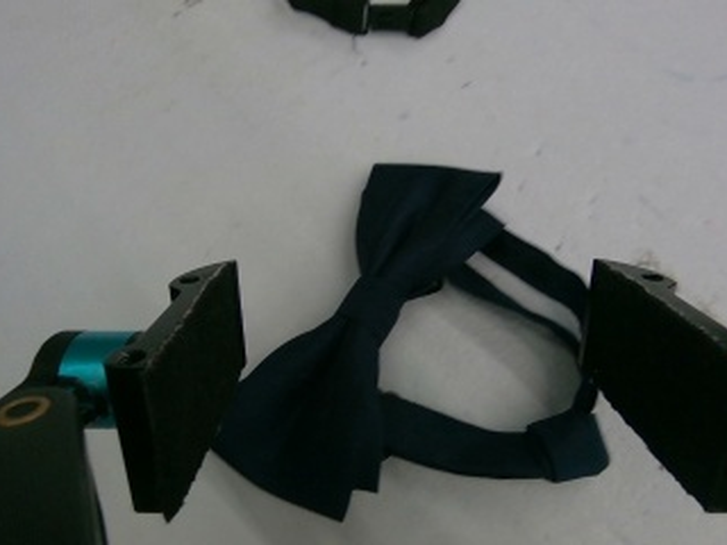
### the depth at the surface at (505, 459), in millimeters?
150 millimeters

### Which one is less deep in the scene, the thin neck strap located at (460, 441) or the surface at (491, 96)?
the thin neck strap located at (460, 441)

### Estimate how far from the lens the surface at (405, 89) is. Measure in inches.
8.1 inches

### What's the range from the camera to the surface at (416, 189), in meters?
0.177 meters

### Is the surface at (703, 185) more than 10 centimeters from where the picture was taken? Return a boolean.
true

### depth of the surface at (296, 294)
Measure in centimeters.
17.1 centimeters

